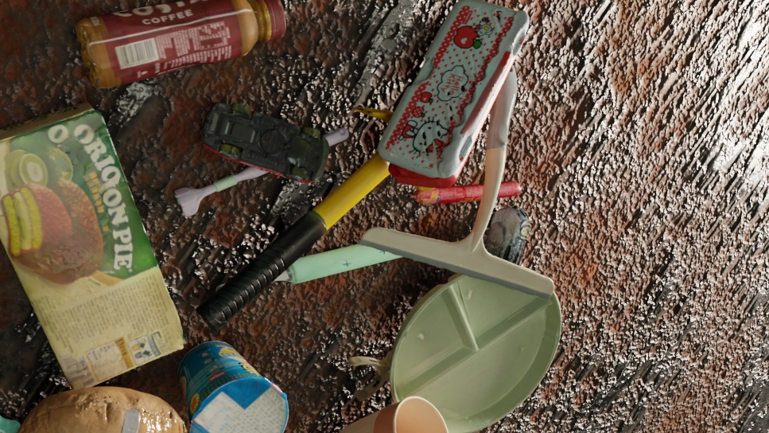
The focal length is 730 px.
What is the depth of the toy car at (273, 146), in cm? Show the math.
Edge pixels: (204, 121), (325, 161)
Actual size ≈ 12.0 cm
Apparent size = √((325 - 204)² + (161 - 121)²) = 127 px
Distance = focal length · actual size / apparent size = 730 · 12.0 / 127 = 69.0 cm
